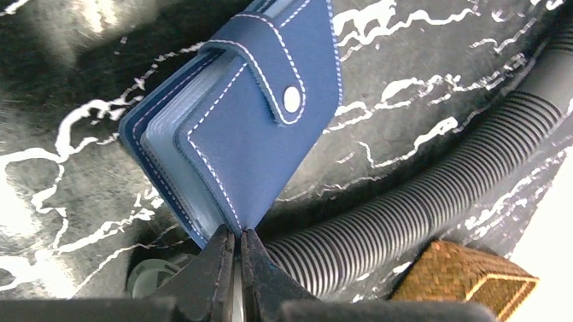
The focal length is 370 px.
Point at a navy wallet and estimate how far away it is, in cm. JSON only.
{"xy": [220, 134], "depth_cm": 11.8}
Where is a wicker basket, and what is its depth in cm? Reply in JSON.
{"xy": [456, 273], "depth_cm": 39.1}
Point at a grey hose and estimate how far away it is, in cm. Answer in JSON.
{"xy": [338, 249], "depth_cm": 23.9}
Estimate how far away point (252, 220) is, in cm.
13.7
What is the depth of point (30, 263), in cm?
16.9
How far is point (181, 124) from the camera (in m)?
0.111
